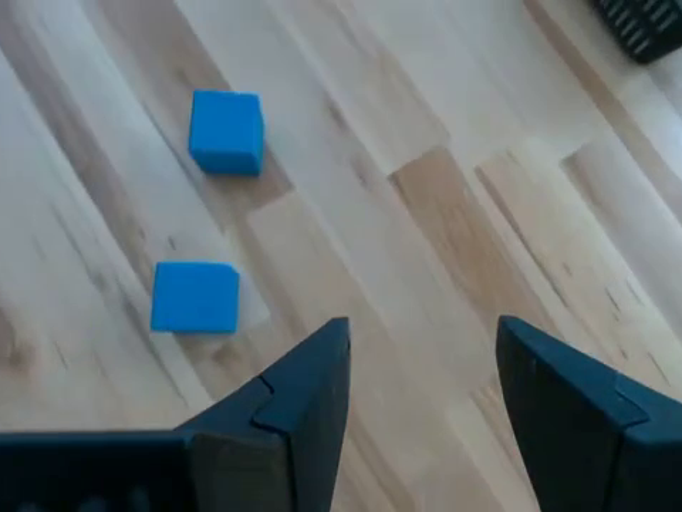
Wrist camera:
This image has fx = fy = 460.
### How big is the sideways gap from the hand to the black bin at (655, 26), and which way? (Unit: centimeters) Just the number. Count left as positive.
-14.1

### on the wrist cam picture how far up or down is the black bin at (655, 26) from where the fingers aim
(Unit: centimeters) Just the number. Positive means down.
-8.7

